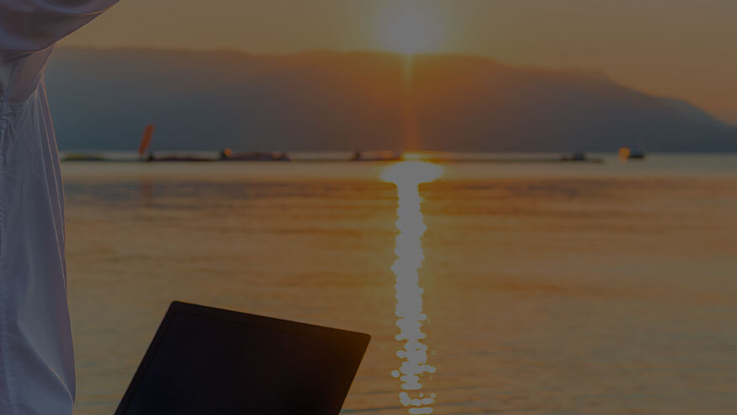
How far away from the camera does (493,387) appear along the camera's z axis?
803 centimetres

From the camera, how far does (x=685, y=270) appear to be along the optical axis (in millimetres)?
14880

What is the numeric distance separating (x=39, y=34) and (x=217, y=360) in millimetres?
1235

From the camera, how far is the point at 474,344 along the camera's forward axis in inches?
380

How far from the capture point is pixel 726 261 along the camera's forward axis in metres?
16.0

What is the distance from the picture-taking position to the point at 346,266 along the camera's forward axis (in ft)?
51.5

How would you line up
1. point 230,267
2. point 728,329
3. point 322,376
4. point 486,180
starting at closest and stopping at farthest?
point 322,376 → point 728,329 → point 230,267 → point 486,180

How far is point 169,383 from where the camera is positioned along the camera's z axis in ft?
9.15

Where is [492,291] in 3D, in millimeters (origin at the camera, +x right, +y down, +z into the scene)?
(1247, 841, 12983)

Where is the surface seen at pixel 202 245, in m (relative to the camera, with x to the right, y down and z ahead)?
(-2.33, 0.53, 18.50)

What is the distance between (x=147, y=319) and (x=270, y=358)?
815 centimetres

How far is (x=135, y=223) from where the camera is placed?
945 inches

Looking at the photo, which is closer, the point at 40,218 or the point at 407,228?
the point at 40,218

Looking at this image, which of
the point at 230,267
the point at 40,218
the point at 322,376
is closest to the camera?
the point at 40,218

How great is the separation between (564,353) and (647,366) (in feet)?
2.33

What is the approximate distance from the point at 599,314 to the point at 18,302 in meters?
9.79

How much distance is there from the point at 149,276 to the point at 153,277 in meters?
0.18

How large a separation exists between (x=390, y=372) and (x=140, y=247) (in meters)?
9.87

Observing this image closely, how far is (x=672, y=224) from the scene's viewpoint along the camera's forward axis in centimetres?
2372

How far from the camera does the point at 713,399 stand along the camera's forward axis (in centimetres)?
765

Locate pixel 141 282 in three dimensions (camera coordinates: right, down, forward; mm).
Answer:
(-2298, 756, 13299)

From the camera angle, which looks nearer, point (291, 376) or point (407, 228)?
point (291, 376)

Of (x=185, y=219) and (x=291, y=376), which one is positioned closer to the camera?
(x=291, y=376)
